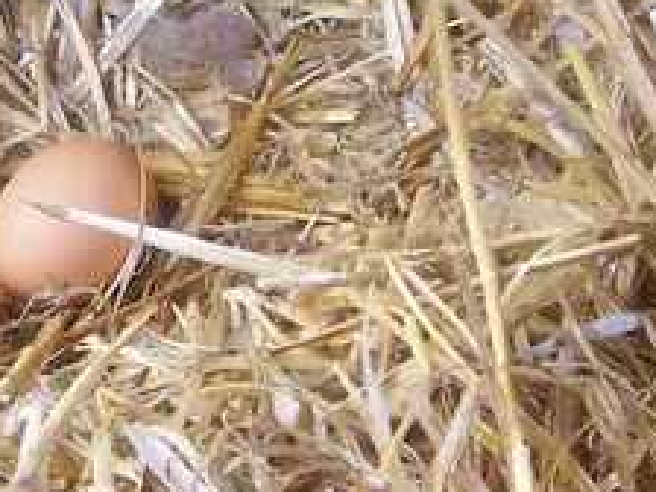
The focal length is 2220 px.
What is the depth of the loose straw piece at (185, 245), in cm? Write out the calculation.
Edge pixels: (31, 206), (340, 280)
True span ≈ 7.9 cm
Apparent span = √((340 - 31)² + (280 - 206)²) = 318 px
Depth = focal length · true span / apparent span = 2220 · 7.9 / 318 = 55.2 cm
